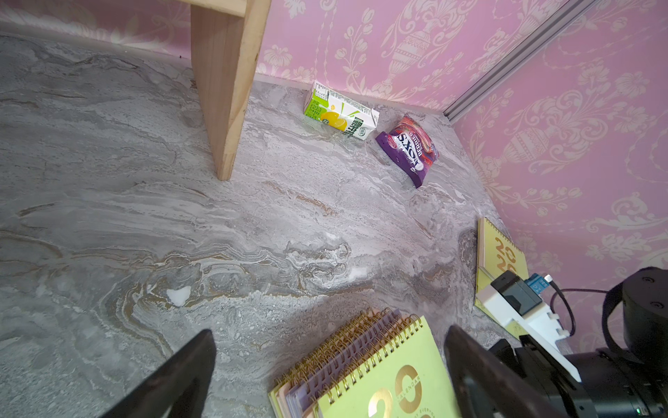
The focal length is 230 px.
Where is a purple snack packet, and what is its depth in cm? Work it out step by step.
Pixel: (407, 144)
Edges: (393, 129), (428, 169)
Size in pixels = √((428 - 393)² + (169 - 129)²) = 53 px
Actual size ≈ 11.1 cm
Depth = focal length × actual size / size in pixels = 230 × 11.1 / 53 = 48.2 cm
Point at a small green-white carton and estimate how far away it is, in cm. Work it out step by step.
Pixel: (330, 108)
Edges: (307, 96), (374, 129)
Size in pixels = √((374 - 307)² + (129 - 96)²) = 75 px
Actual size ≈ 13.9 cm
Depth = focal length × actual size / size in pixels = 230 × 13.9 / 75 = 42.6 cm
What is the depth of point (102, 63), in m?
0.30
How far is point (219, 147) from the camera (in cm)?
27.5
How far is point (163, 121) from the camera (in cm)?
30.6
